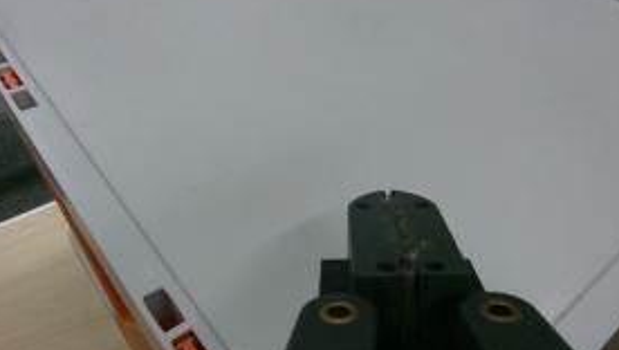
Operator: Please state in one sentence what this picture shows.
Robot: The picture shows a dark gripper with its jaws together above a plain, pale grey surface with a slotted edge.
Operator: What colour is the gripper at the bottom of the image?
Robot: The gripper is black.
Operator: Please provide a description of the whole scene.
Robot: A flat, light grey panel fills most of the view, with rectangular slots and orange parts along its left edge. A dark gripper with two brass-coloured rings extends into view from the bottom. A pale wood-toned surface and a dark area are visible beyond the panel at the lower left.
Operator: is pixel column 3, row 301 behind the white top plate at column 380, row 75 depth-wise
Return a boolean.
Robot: True
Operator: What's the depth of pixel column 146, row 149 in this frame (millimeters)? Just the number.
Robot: 133
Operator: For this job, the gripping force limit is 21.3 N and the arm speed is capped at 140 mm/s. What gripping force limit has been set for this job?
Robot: The gripping force limit is 21.3 N.
